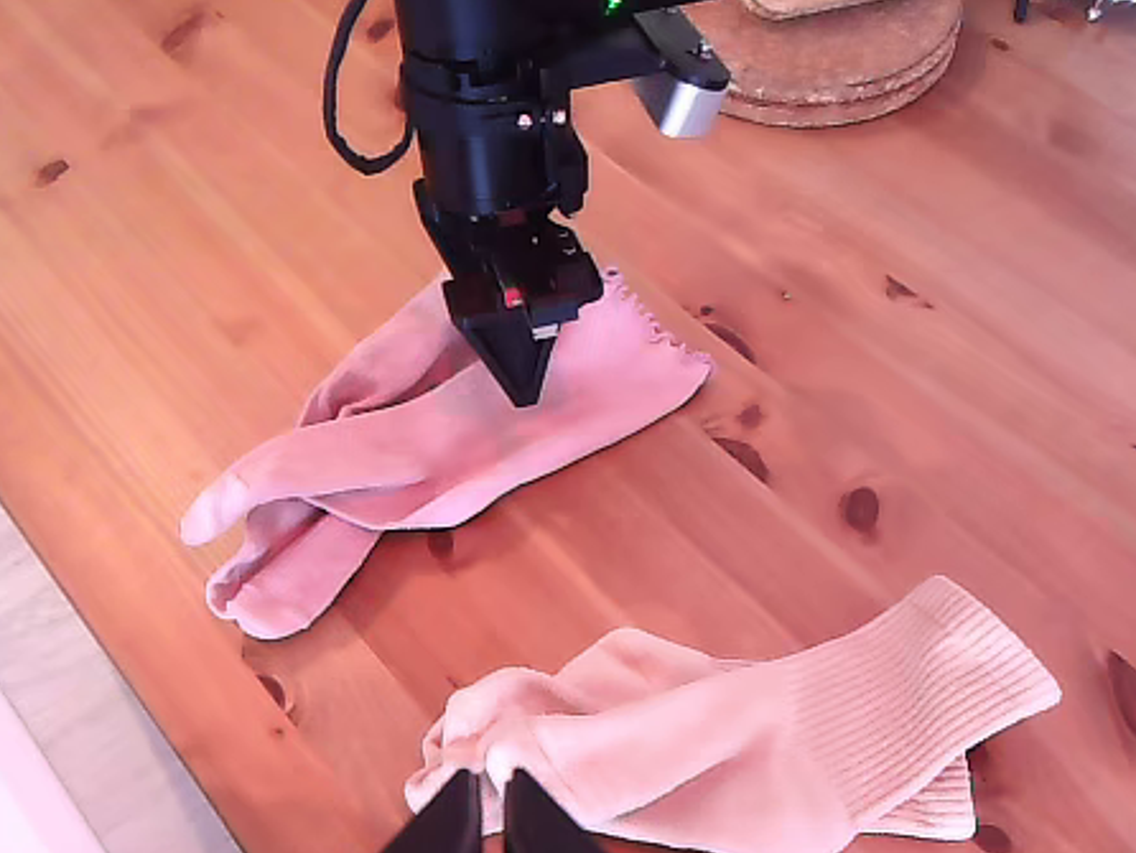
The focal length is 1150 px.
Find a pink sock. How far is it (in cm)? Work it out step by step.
Pixel: (673, 747)
Opposite edges: (408, 799), (1059, 692)
Apparent span = sqrt((1059 - 408)^2 + (799 - 692)^2) = 660 px
Actual span ≈ 23.6 cm
Depth = focal length * actual span / apparent span = 1150 * 23.6 / 660 = 41.1 cm
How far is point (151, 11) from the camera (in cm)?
71.6
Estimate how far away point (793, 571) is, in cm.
48.9
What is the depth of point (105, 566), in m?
0.50
